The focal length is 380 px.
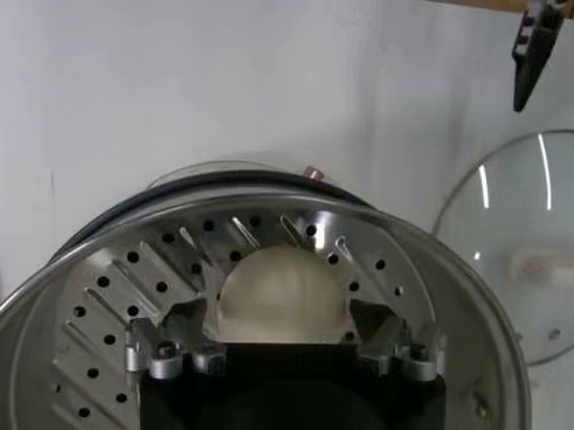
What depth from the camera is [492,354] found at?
0.21 meters

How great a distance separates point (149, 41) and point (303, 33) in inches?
5.41

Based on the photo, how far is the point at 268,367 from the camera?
0.15 m

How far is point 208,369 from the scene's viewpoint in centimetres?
14.2

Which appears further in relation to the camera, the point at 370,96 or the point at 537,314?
the point at 537,314

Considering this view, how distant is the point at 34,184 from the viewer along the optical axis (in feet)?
1.06

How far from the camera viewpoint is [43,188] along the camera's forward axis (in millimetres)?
326

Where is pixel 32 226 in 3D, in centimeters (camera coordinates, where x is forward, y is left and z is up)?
(33.0, 23.1, -1.0)

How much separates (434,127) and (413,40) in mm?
88

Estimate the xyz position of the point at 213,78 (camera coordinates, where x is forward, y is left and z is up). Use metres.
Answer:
(0.340, 0.067, 0.122)

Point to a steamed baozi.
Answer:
(281,292)

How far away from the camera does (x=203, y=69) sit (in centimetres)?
33.7

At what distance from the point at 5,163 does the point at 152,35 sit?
169 mm

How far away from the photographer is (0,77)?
30.0 centimetres

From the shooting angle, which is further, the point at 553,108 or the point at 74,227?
the point at 553,108

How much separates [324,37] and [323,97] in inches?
2.08

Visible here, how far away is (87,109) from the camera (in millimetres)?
321

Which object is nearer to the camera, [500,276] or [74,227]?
[74,227]
